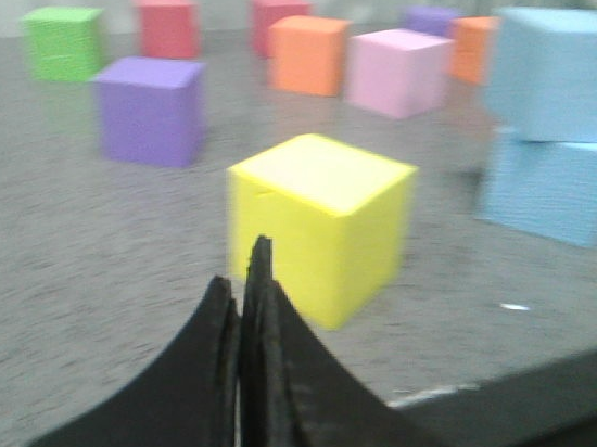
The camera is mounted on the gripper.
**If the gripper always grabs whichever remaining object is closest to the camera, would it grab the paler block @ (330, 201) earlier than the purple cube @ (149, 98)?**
yes

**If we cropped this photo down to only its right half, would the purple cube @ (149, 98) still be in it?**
no

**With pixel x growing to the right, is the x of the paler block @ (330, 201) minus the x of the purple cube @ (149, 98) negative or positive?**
positive

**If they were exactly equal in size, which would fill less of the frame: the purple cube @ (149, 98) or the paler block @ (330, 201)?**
the purple cube

